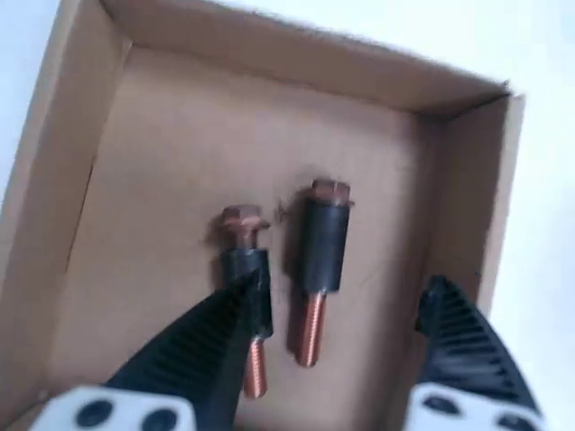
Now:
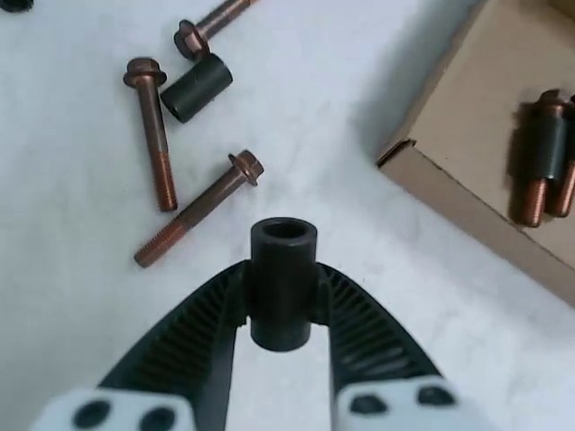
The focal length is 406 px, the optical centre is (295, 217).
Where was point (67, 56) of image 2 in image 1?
out of view
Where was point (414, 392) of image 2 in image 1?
on the gripper
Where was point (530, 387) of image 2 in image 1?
out of view
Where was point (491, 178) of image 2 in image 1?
hidden
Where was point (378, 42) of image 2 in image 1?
out of view
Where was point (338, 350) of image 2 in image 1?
on the gripper
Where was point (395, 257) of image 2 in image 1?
out of view
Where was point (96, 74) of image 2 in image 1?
out of view
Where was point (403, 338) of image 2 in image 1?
on the gripper
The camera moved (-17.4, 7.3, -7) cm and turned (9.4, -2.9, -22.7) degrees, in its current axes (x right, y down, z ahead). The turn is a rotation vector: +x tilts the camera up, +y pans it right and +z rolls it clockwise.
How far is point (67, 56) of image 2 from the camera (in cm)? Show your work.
In image 1: out of view, so can't triangulate
Estimated depth ≈ 21.0 cm
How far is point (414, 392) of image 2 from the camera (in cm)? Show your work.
In image 1: it moves with the camera, so can't triangulate
Estimated depth ≈ 7.8 cm
